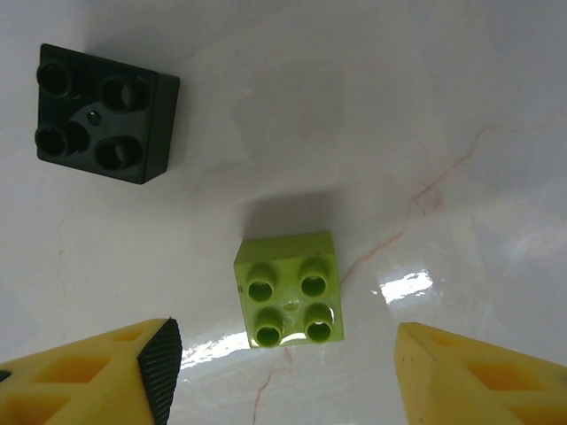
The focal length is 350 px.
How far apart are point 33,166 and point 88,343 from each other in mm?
76

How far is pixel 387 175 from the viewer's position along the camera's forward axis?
0.115m

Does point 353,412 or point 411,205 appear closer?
point 411,205

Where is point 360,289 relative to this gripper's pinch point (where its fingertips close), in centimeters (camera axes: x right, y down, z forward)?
(2.7, -0.6, 3.4)

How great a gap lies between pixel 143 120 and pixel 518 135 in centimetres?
11.4

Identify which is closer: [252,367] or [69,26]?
[69,26]

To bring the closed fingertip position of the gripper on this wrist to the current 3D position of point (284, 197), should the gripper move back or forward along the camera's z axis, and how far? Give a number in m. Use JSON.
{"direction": "forward", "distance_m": 0.025}

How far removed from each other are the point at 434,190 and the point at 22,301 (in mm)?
160

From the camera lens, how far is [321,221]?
0.396 feet

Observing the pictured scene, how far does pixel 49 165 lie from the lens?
0.119 metres

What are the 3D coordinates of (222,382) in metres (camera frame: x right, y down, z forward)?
(-0.024, 0.070, 0.143)

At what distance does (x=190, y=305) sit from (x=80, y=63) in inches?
3.45

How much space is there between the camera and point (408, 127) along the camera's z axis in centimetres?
11.0

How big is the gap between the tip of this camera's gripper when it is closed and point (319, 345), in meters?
0.048

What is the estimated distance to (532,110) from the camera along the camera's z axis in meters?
0.106

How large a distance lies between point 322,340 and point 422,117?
76 millimetres

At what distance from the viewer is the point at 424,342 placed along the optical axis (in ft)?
0.253

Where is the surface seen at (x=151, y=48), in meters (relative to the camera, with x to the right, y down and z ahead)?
(-0.040, -0.051, 0.106)

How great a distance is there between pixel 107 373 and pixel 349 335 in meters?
0.092

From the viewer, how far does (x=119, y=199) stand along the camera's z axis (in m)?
0.121

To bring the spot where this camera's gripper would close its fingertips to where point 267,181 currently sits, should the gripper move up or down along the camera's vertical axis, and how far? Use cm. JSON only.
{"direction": "up", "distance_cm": 4.4}

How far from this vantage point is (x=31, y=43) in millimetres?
107

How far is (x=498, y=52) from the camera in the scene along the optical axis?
0.102m

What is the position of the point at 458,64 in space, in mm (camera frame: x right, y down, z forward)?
(53, -45, 104)
